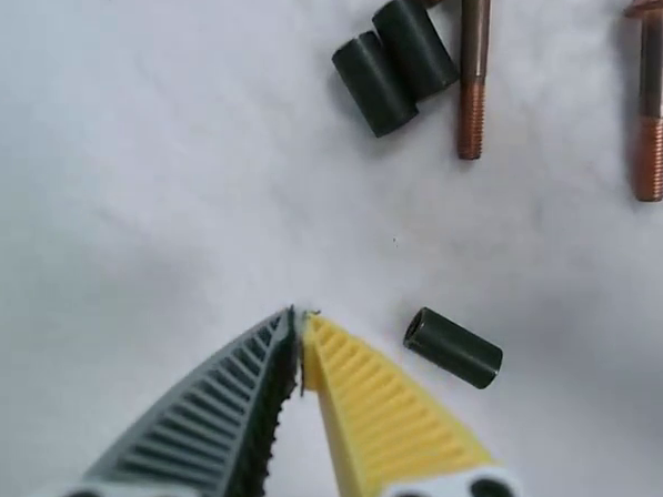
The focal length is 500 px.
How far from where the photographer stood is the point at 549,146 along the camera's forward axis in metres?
0.187

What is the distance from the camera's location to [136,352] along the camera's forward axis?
217 millimetres

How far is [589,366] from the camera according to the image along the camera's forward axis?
197 millimetres

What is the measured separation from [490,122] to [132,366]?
178 mm

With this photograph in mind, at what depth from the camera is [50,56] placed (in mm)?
203

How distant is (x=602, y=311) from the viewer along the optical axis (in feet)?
0.634

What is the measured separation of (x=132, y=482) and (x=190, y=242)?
14.1 cm

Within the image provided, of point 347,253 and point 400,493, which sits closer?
point 400,493

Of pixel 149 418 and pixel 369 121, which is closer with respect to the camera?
pixel 149 418

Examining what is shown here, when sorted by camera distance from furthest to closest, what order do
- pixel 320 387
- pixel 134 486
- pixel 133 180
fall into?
pixel 133 180, pixel 320 387, pixel 134 486

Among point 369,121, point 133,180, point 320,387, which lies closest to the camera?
point 320,387

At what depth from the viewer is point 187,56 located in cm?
19.7

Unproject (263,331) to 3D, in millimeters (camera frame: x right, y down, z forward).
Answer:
(-16, 19, 117)

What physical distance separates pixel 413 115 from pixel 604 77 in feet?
0.231

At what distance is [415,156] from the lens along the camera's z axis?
19.3 centimetres

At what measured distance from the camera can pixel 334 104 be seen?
19.3 centimetres

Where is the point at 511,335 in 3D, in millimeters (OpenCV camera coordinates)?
(71, 34, 199)

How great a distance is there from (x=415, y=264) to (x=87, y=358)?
0.483 feet

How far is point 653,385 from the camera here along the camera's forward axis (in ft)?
0.640

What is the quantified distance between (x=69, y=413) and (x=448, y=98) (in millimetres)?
209

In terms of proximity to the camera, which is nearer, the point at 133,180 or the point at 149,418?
the point at 149,418

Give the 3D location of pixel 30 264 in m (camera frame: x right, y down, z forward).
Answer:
(-0.129, 0.007, 0.216)

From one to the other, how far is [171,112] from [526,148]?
139 mm
